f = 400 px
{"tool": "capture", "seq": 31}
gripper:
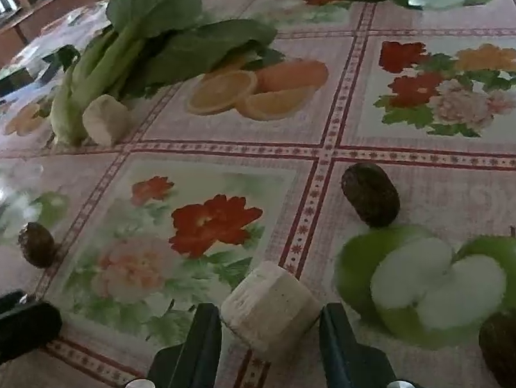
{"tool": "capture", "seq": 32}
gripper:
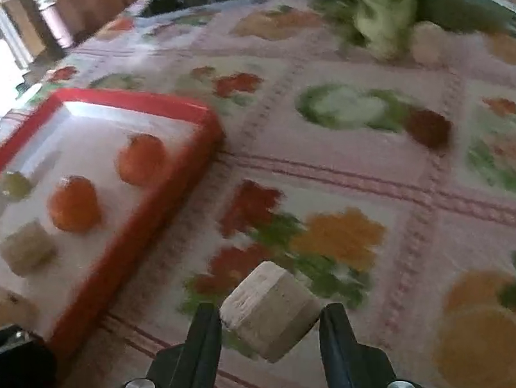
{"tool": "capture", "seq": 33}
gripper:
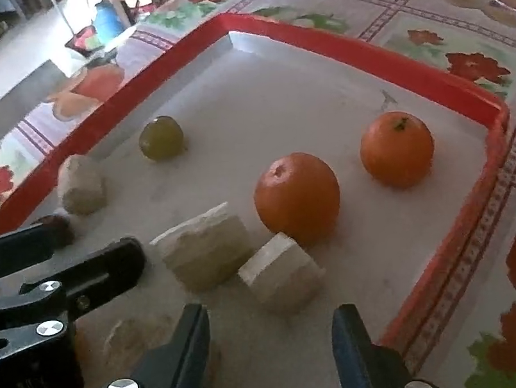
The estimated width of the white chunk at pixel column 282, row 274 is 0.028 m.
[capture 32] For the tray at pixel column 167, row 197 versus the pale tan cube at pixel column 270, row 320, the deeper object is the tray.
